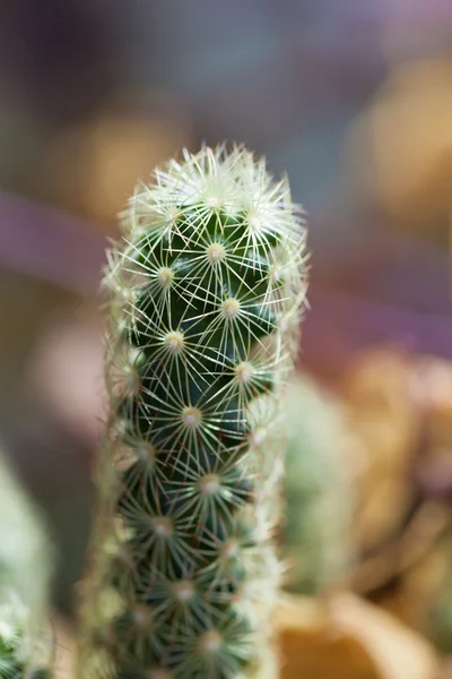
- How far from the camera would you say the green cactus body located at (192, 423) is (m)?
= 0.113
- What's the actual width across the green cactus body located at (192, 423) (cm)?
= 1.6
